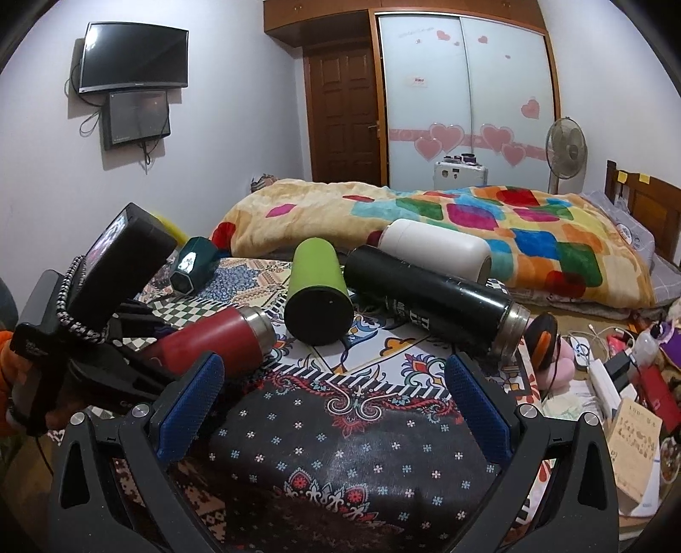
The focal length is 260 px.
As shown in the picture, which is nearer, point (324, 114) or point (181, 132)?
point (181, 132)

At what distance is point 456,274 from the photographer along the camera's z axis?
0.853 feet

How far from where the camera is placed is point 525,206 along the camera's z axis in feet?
2.505

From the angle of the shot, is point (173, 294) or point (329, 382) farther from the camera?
point (173, 294)

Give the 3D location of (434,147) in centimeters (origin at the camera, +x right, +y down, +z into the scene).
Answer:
(81.5, -107.9, 179.3)

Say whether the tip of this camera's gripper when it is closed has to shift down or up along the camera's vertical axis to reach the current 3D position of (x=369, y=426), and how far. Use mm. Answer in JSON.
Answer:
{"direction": "down", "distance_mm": 67}

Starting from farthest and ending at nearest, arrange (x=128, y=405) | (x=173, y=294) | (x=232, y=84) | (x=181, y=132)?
(x=232, y=84)
(x=181, y=132)
(x=173, y=294)
(x=128, y=405)

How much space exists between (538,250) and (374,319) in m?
0.577

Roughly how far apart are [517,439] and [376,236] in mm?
561

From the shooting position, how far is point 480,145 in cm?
163.3

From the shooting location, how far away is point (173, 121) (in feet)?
3.668

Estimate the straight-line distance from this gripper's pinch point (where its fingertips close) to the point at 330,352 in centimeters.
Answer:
11.9

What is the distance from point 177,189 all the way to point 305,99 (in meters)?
1.962

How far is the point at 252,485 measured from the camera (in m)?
0.133

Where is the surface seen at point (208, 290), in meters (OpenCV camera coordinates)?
(-0.193, 0.013, 0.378)

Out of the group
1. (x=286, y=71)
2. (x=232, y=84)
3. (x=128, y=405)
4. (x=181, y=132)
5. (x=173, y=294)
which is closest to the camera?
(x=128, y=405)

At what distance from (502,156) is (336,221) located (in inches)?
73.49

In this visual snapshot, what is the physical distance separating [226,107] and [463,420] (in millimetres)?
2122

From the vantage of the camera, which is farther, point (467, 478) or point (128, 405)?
point (467, 478)

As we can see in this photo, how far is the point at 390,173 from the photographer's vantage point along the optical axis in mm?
2031

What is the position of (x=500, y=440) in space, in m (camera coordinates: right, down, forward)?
(0.054, 0.051, 0.060)

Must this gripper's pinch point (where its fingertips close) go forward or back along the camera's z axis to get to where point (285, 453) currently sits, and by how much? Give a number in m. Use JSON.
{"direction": "forward", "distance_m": 0.020}

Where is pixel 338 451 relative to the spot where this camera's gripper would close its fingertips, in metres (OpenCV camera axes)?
(0.003, 0.077, 0.021)

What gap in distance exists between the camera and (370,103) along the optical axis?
224.4 centimetres

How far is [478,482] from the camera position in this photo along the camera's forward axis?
4.46 inches

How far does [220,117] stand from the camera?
1484 millimetres

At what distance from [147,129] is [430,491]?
1.570 metres
